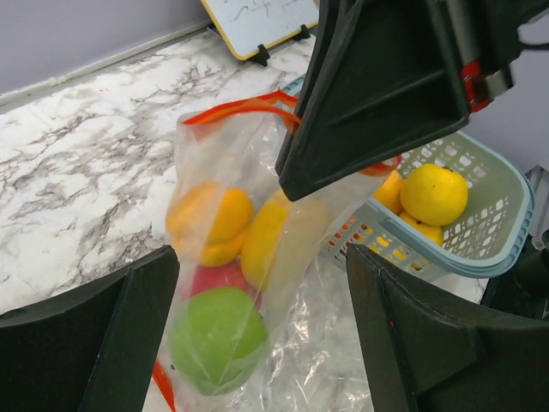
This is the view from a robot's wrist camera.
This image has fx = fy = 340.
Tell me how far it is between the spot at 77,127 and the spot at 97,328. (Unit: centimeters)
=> 51.4 cm
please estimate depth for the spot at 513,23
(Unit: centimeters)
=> 11.8 cm
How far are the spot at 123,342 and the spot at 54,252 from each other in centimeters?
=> 37.4 cm
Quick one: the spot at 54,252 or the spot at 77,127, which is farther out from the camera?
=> the spot at 77,127
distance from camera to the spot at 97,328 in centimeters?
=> 8.2 cm
